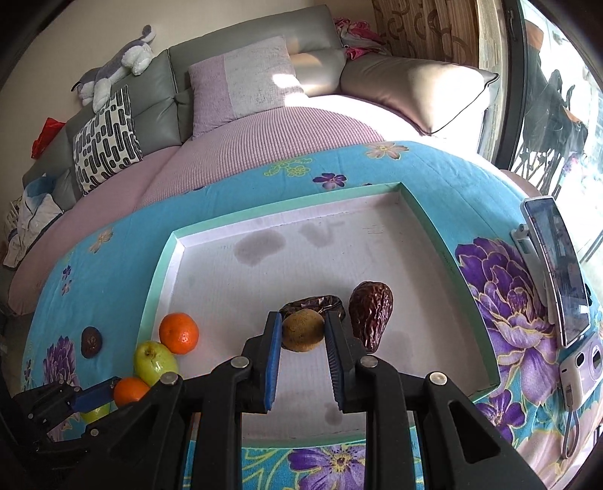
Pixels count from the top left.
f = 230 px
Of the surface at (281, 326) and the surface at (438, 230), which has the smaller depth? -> the surface at (281, 326)
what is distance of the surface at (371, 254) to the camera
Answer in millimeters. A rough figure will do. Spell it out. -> two hundred twenty-two millimetres
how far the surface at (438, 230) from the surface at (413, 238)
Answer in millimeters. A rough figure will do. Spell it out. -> thirty-six millimetres
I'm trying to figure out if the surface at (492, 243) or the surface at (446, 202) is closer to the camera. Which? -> the surface at (492, 243)
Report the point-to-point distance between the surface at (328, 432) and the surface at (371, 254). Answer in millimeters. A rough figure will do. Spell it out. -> one hundred sixty-six millimetres
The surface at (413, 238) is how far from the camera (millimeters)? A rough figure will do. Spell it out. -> two hundred twenty-four millimetres
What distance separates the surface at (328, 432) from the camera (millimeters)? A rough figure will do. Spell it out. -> one hundred thirty-three millimetres
